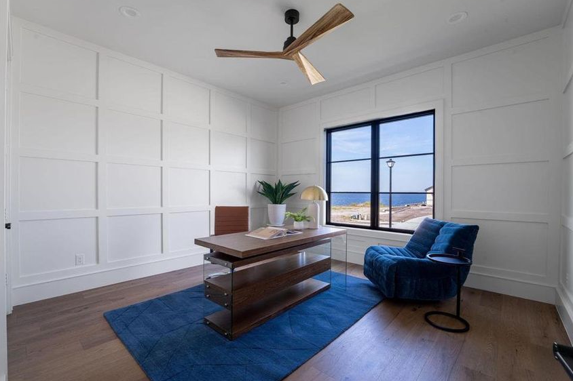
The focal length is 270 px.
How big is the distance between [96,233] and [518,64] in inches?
209

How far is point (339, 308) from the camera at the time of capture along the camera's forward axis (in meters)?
2.70

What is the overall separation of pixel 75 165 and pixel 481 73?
495 centimetres

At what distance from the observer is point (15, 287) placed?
2644mm

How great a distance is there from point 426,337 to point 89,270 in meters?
3.62

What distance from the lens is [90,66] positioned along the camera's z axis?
10.3 ft

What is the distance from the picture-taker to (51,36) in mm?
2869

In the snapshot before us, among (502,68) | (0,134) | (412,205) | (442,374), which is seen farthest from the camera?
(412,205)

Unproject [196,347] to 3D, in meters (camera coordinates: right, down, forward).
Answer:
(-0.68, 1.19, 2.00)

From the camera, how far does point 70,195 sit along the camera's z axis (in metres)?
3.01

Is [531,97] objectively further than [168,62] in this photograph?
No

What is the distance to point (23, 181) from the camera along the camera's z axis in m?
2.72

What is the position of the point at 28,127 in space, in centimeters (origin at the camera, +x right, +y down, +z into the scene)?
(-270, -65, 275)

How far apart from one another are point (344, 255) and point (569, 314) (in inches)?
103

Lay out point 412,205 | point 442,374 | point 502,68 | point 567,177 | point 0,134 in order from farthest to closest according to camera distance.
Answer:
point 412,205, point 502,68, point 567,177, point 442,374, point 0,134

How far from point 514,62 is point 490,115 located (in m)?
0.61

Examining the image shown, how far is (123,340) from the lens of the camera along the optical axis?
6.81 feet

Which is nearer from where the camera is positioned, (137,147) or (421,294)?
(421,294)

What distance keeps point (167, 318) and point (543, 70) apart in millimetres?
4650

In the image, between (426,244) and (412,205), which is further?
(412,205)

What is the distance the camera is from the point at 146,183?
143 inches

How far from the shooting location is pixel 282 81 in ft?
14.0

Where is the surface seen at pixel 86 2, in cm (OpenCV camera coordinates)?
(-187, -175, 248)
